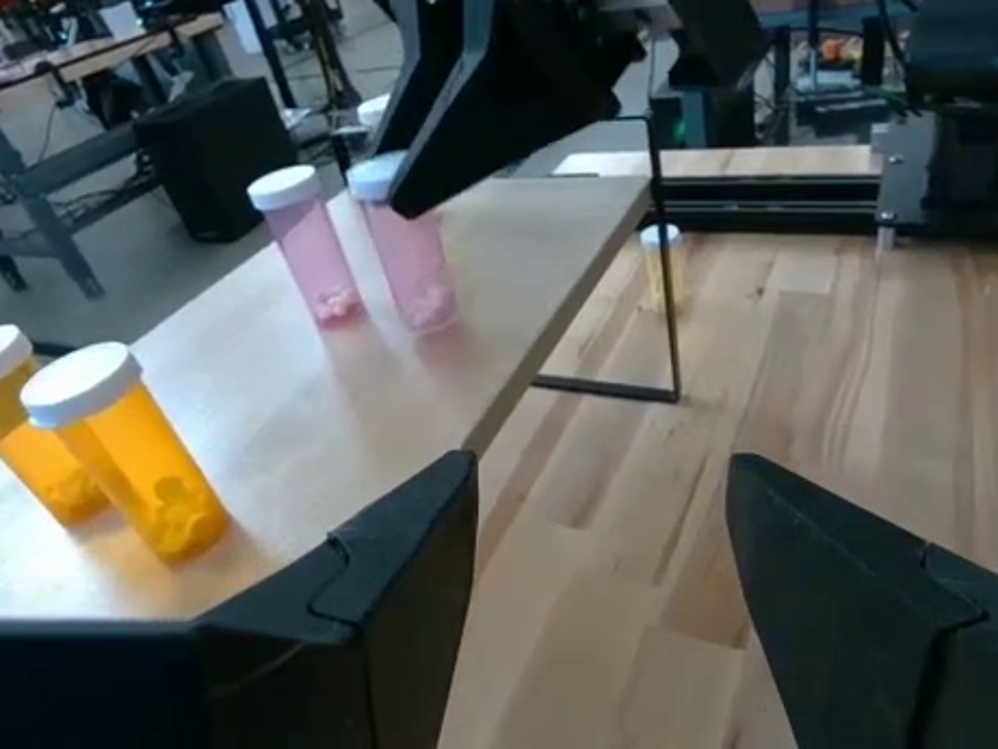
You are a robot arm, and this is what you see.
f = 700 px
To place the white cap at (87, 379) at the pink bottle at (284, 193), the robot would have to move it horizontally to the right in the image.
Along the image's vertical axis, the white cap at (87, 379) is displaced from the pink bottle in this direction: down.
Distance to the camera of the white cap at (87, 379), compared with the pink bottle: closer.
